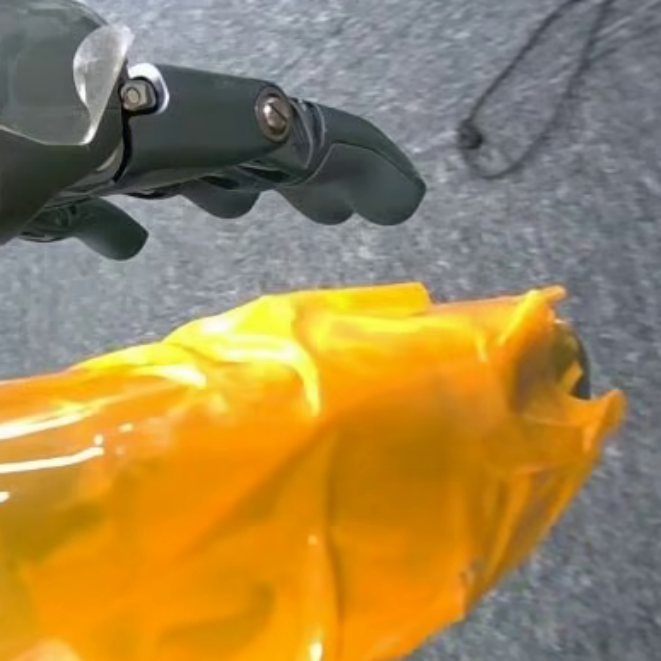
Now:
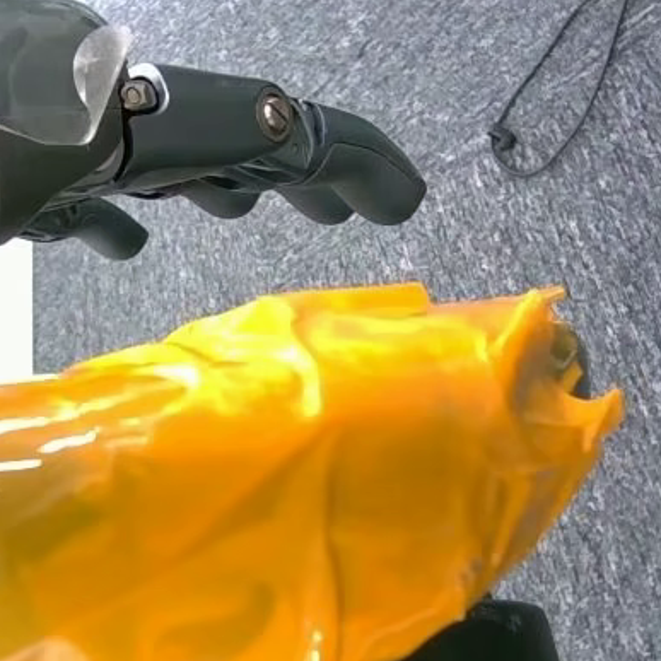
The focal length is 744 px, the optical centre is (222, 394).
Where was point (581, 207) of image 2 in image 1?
[539, 214]
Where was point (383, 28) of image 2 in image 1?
[361, 7]
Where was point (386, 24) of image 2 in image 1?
[365, 4]
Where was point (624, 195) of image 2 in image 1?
[580, 207]
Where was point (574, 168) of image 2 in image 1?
[536, 174]
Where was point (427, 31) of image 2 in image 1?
[405, 16]
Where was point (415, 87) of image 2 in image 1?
[389, 73]
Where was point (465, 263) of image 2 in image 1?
[423, 258]
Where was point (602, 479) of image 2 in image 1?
hidden
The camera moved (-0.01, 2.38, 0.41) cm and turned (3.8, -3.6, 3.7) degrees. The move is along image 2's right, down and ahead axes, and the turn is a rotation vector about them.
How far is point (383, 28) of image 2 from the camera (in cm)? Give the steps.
In image 1: (361, 7)
Lens distortion: small
With the camera's turn undone = (361, 7) rotated by (-3.8, 3.6, -3.7) degrees = (381, 54)
Parallax in y = 54 − 28 = 26 px
Pixels from centre = 54 − 394 = -340 px
Depth = (focal length × move down − pixels from centre × move ahead) ÷ parallax = (744 × 2.38 − (-340) × 0.41) ÷ 26 = (1770.72 − (-139.4)) ÷ 26 = 1910.12 ÷ 26 = 73.5 cm
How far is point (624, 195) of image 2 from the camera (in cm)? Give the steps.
In image 1: (580, 207)
Lens distortion: small
With the camera's turn undone = (580, 207) rotated by (-3.8, 3.6, -3.7) degrees = (622, 229)
Parallax in y = 229 − 195 = 34 px
Pixels from centre = 229 − 394 = -165 px
Depth = (focal length × move down − pixels from centre × move ahead) ÷ parallax = (744 × 2.38 − (-165) × 0.41) ÷ 34 = (1770.72 − (-67.65)) ÷ 34 = 1838.37 ÷ 34 = 54.1 cm
